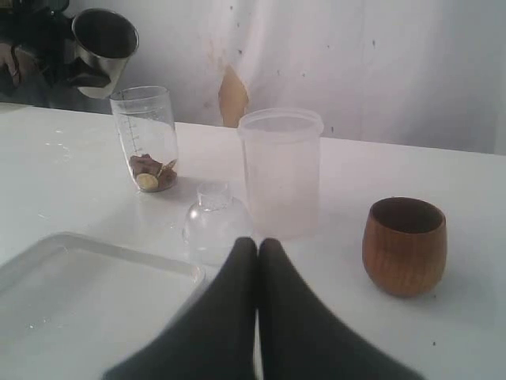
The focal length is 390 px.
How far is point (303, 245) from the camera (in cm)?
46.8
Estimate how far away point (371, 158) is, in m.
0.687
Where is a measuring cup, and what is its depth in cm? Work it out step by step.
Pixel: (146, 138)
Edge pixels: (137, 87), (158, 191)
Span in the image = sqrt((158 - 137)^2 + (191 - 87)^2) = 106 px
Real span: about 16.0 cm
Depth = focal length * real span / span in the image = 390 * 16.0 / 106 = 58.9 cm
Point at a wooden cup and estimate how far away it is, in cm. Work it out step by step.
Pixel: (405, 246)
Edge pixels: (404, 198), (404, 297)
Span in the image = 297 - 198 = 99 px
Real span: about 9.5 cm
Depth = focal length * real span / span in the image = 390 * 9.5 / 99 = 37.4 cm
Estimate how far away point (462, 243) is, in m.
0.452
